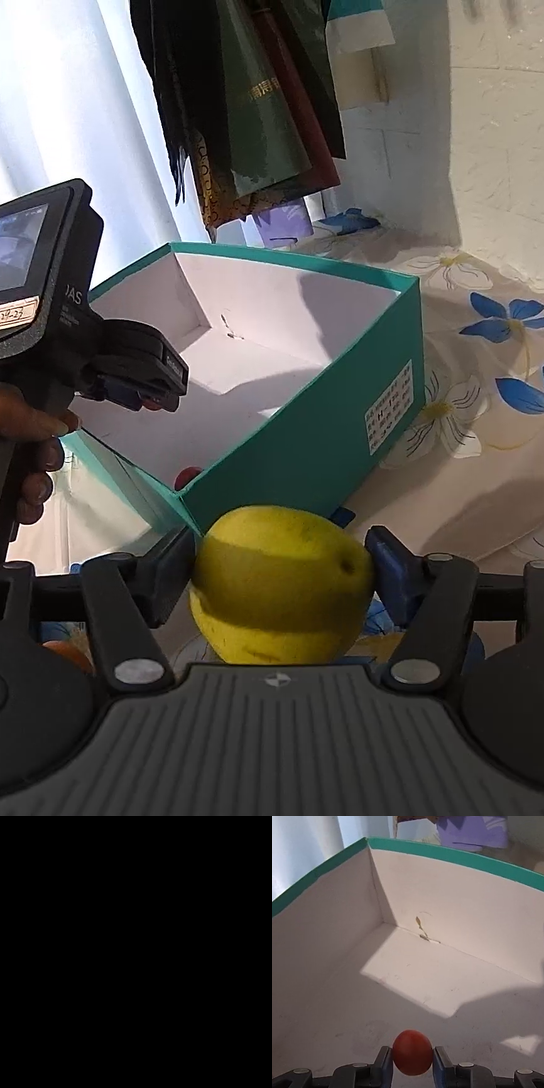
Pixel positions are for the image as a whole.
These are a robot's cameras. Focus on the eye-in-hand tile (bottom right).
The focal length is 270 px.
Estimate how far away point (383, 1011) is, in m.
0.23
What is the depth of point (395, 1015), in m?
0.23
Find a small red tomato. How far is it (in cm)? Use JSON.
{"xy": [412, 1053], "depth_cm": 12.7}
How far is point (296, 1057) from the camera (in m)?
0.21
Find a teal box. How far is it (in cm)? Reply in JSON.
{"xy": [518, 873], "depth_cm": 16.7}
